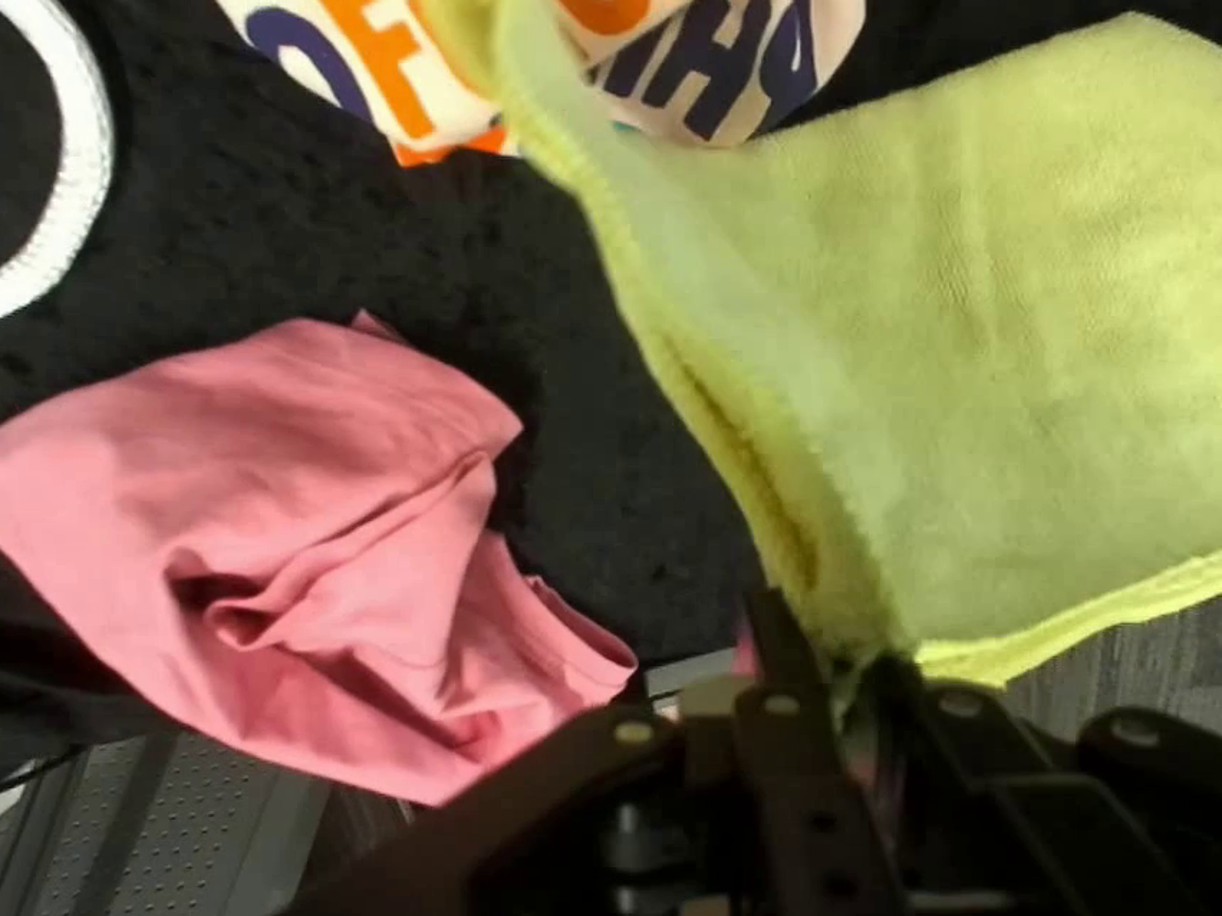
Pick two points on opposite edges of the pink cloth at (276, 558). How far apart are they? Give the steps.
Physical span ~ 17.2 cm
Endpoints: (173, 358), (399, 796)
Span in the image = sqrt((399 - 173)**2 + (796 - 358)**2) = 493 px
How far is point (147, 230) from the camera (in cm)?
34.6
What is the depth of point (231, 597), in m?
0.33
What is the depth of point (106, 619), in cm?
34.7
